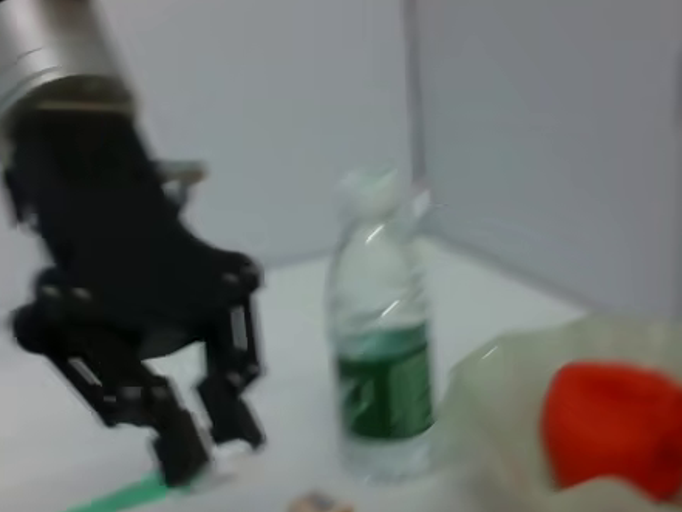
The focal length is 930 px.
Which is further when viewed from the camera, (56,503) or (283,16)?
(283,16)

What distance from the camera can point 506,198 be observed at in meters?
0.878

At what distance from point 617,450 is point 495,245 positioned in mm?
442

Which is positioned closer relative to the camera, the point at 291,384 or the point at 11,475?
the point at 11,475

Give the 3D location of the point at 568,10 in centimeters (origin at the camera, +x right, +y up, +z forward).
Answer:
(17.5, 19.0, 73.2)

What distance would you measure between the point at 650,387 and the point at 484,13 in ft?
1.479

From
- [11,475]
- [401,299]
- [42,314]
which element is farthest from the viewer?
[11,475]

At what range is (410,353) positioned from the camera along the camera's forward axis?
0.531m

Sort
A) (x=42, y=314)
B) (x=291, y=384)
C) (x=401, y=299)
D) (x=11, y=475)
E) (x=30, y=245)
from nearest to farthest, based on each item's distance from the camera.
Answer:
(x=42, y=314) < (x=401, y=299) < (x=11, y=475) < (x=291, y=384) < (x=30, y=245)

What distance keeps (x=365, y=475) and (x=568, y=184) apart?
335 mm

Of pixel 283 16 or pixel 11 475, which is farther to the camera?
pixel 283 16

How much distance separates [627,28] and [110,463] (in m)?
0.467

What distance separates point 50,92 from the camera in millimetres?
383

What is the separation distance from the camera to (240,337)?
0.385 m

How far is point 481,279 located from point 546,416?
37.4cm

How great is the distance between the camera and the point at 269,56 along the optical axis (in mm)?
938

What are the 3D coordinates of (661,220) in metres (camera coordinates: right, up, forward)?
(0.229, 0.025, 0.680)

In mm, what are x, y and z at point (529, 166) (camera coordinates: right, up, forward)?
(166, 79, 828)

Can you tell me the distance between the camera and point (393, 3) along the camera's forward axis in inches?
38.17

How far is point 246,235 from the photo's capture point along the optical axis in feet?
3.221

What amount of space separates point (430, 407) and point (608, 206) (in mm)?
269

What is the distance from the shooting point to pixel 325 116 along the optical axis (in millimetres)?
977

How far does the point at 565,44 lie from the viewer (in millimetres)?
743
